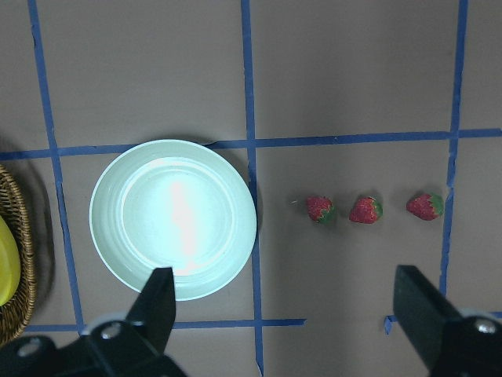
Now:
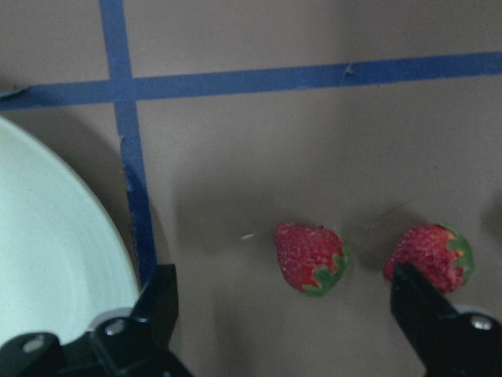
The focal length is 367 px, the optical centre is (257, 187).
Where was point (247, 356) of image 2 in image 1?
[292, 254]
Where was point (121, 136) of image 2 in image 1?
[248, 160]
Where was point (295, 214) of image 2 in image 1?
[314, 193]
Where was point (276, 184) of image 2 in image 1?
[307, 180]
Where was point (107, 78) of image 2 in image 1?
[246, 138]
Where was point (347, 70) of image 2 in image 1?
[335, 138]
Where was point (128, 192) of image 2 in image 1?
[249, 182]
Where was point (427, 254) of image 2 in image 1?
[363, 207]
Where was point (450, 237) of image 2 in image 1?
[372, 201]
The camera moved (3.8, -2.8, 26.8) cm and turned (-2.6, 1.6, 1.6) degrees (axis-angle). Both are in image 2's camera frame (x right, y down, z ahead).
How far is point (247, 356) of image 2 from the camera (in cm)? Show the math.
In image 1: (292, 254)
Lens distortion: small
With the camera's turn undone = (292, 254) rotated by (2.6, -1.6, -1.6) degrees = (283, 236)
Parallax in y = 236 − 356 = -120 px
Pixels from centre = 236 − 187 = 49 px
Depth = (focal length × move down − pixels from centre × move ahead) ÷ parallax = (367 × (-2.8) − 49 × 26.8) ÷ (-120) = (-1027.6 − 1313.2) ÷ (-120) = -2340.8 ÷ (-120) = 19.5 cm
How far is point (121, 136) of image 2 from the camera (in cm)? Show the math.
In image 1: (248, 160)
Lens distortion: small
With the camera's turn undone = (248, 160) rotated by (2.6, -1.6, -1.6) degrees = (237, 144)
Parallax in x = 237 − 121 = 116 px
Pixels from centre = 237 − 257 = -20 px
Depth = (focal length × move right − pixels from centre × move ahead) ÷ parallax = (367 × 3.8 − (-20) × 26.8) ÷ 116 = (1394.6 − (-536)) ÷ 116 = 1930.6 ÷ 116 = 16.6 cm
